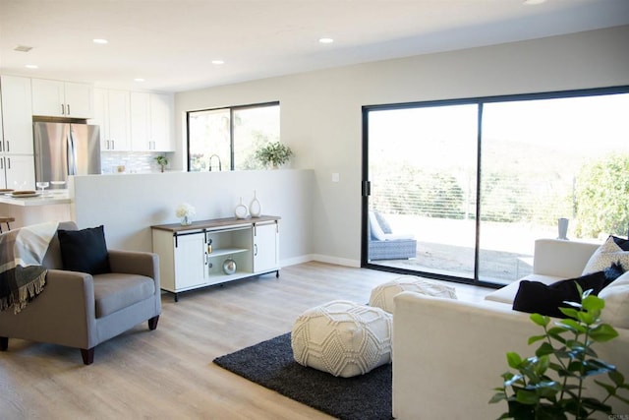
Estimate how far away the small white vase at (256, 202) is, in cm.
591.8
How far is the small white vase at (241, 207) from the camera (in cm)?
579.7
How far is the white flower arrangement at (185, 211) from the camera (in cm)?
514.8
